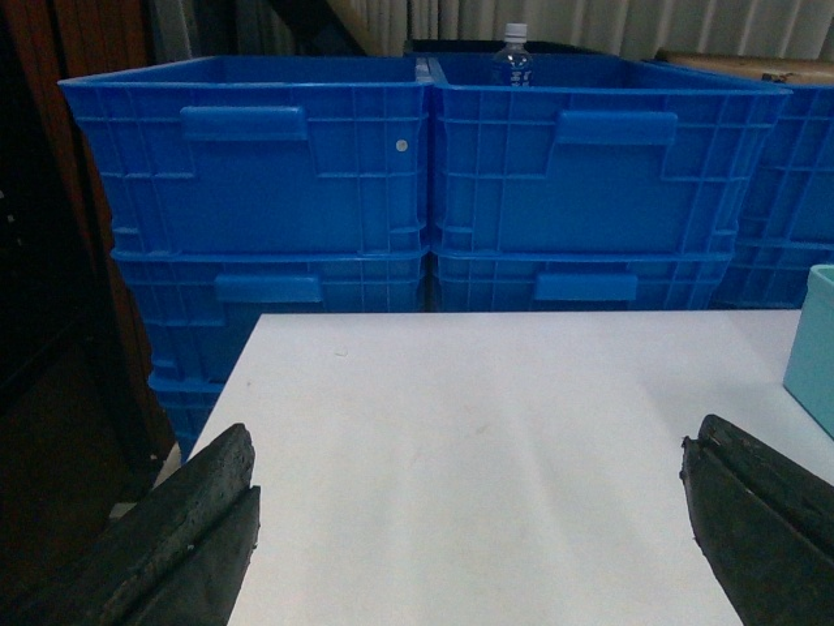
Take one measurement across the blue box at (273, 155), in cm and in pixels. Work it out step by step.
True size ≈ 29.3 cm
Edge pixels: (94, 155), (426, 155)
Size in pixels = 426 - 94 = 332 px
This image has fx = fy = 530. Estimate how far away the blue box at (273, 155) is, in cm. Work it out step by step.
Depth = focal length · true size / size in pixels = 530 · 29.3 / 332 = 46.8 cm
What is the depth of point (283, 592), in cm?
27.7
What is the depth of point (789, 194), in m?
0.543
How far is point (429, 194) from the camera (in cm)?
53.0
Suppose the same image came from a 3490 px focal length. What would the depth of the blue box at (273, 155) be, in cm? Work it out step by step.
Depth = focal length · true size / size in pixels = 3490 · 29.3 / 332 = 308.0 cm
